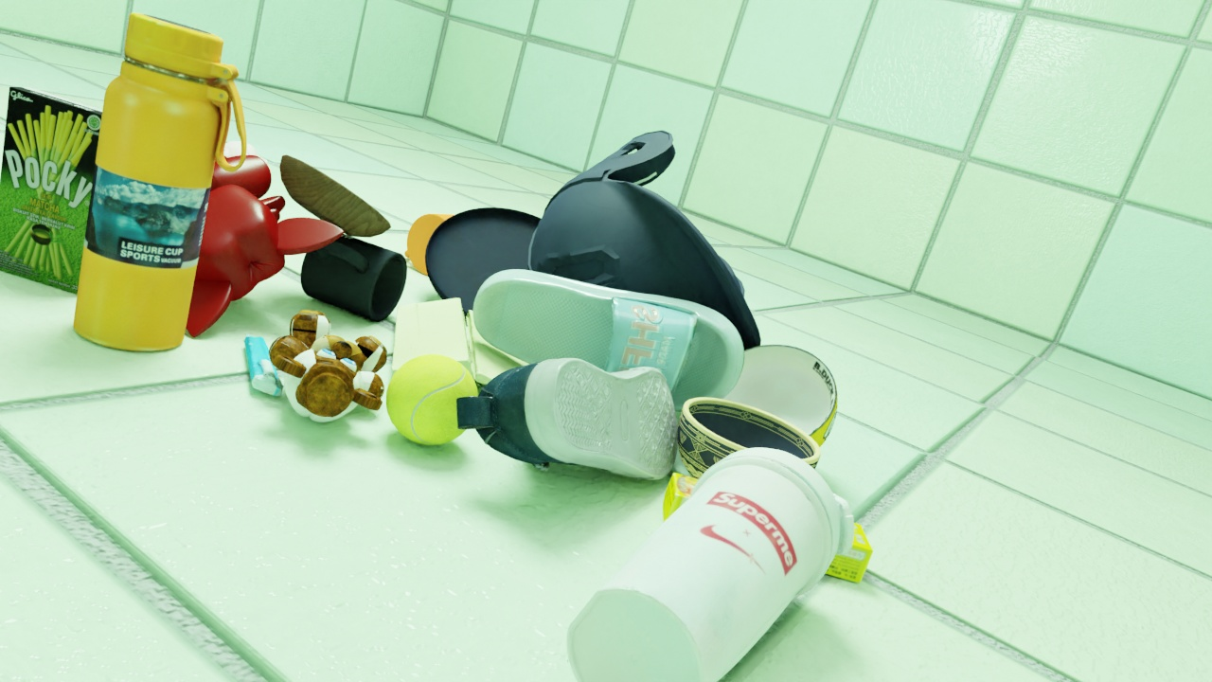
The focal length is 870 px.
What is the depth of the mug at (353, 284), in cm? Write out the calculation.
Edge pixels: (304, 259), (402, 294)
Physical span parallel to the image plane ≈ 10.2 cm
Span in pixels = √((402 − 304)² + (294 − 259)²) = 104 px
Depth = focal length × physical span ÷ span in pixels = 870 × 10.2 ÷ 104 = 85.3 cm
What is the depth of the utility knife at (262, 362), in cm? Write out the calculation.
Edge pixels: (249, 335), (270, 396)
Physical span parallel to the image plane ≈ 5.0 cm
Span in pixels = √((270 − 249)² + (396 − 335)²) = 65 px
Depth = focal length × physical span ÷ span in pixels = 870 × 5.0 ÷ 65 = 66.9 cm
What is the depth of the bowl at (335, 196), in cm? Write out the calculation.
Edge pixels: (280, 161), (385, 231)
Physical span parallel to the image plane ≈ 12.1 cm
Span in pixels = √((385 − 280)² + (231 − 161)²) = 126 px
Depth = focal length × physical span ÷ span in pixels = 870 × 12.1 ÷ 126 = 83.5 cm
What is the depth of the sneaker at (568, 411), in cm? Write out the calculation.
Edge pixels: (456, 400), (676, 426)
Physical span parallel to the image plane ≈ 16.6 cm
Span in pixels = √((676 − 456)² + (426 − 400)²) = 222 px
Depth = focal length × physical span ÷ span in pixels = 870 × 16.6 ÷ 222 = 65.1 cm
